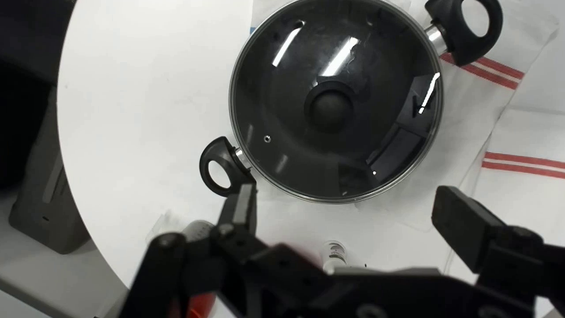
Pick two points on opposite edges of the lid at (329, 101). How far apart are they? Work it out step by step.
Actual span ≈ 25.2 cm
Opposite edges: (230, 101), (440, 101)
Apparent span = 440 - 230 = 210 px
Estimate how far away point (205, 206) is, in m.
0.581
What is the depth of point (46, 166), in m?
1.122
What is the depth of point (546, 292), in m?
0.116
